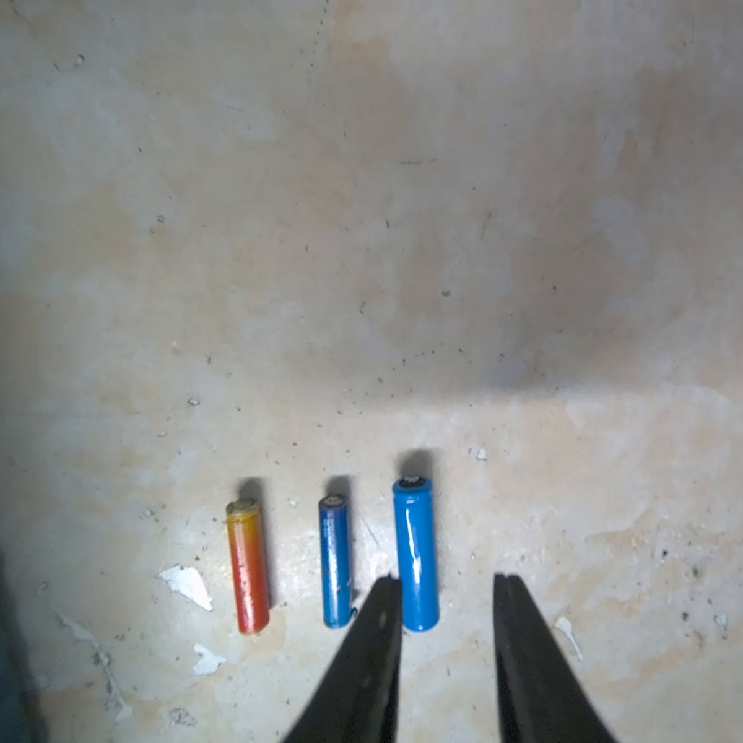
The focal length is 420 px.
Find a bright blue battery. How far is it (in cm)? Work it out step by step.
Pixel: (412, 488)
Opposite edges: (411, 478), (421, 630)
Span in the image = √((421 − 411)² + (630 − 478)²) = 152 px
Physical span ≈ 5.0 cm
Depth = focal length × physical span ÷ span in the image = 420 × 5.0 ÷ 152 = 13.8 cm
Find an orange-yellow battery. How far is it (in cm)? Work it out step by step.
Pixel: (246, 543)
Opposite edges: (242, 498), (255, 632)
Span in the image = √((255 − 242)² + (632 − 498)²) = 135 px
Physical span ≈ 4.4 cm
Depth = focal length × physical span ÷ span in the image = 420 × 4.4 ÷ 135 = 13.7 cm
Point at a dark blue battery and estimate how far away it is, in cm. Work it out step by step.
Pixel: (333, 506)
Opposite edges: (332, 495), (338, 627)
Span in the image = √((338 − 332)² + (627 − 495)²) = 132 px
Physical span ≈ 4.3 cm
Depth = focal length × physical span ÷ span in the image = 420 × 4.3 ÷ 132 = 13.7 cm
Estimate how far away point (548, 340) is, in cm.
14.9
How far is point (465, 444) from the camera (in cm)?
15.1
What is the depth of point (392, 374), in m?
0.146
